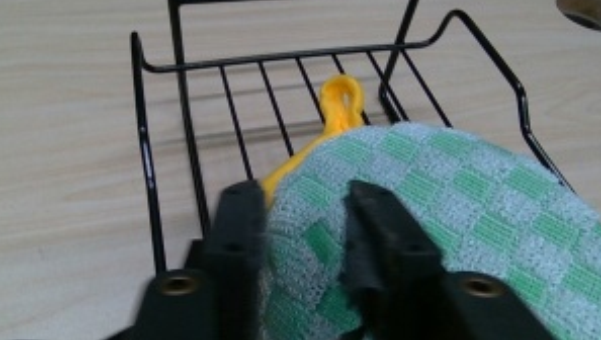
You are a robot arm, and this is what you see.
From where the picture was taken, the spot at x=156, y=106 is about 22 cm away.
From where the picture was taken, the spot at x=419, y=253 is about 8 cm away.
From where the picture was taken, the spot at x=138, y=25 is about 26 cm away.
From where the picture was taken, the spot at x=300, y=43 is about 27 cm away.
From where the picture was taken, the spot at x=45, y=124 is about 21 cm away.
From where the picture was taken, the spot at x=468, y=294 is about 7 cm away.
